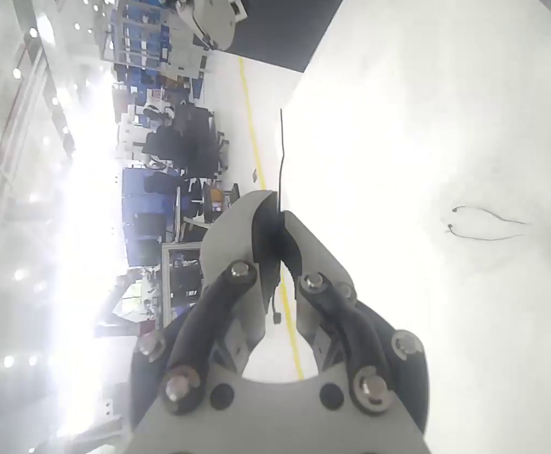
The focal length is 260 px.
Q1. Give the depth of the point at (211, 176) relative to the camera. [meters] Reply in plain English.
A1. I'd estimate 4.22 m.

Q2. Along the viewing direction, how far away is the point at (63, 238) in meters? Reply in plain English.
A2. Close to 5.30 m.

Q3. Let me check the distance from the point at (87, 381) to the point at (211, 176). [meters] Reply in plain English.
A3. They're about 4.97 m apart.

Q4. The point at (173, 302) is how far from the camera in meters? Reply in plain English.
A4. 3.46 m, roughly.

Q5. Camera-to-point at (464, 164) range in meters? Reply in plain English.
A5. About 0.31 m.

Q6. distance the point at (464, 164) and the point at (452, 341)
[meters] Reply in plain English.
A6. Somewhere around 0.23 m.

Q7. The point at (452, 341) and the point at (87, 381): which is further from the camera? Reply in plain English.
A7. The point at (87, 381) lies farther out.

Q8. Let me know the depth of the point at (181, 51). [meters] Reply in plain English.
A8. The camera is 4.92 m from the point at (181, 51).

